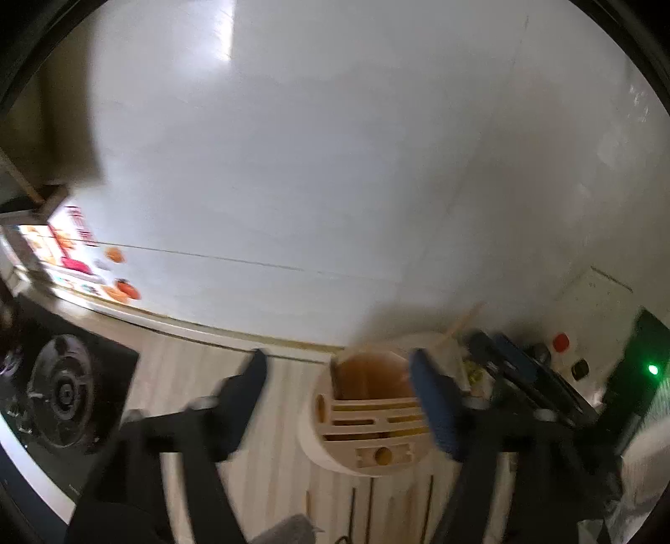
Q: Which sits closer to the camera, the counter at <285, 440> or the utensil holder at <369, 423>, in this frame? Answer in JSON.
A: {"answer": "utensil holder"}
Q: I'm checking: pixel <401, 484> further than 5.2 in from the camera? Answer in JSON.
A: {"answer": true}
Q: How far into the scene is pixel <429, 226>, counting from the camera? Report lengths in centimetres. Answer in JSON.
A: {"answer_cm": 20.7}
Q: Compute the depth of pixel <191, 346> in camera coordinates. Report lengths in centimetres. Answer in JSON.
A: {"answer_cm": 39.3}
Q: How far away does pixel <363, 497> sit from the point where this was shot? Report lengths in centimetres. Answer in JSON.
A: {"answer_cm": 28.9}
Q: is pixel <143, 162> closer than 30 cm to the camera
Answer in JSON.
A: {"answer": true}
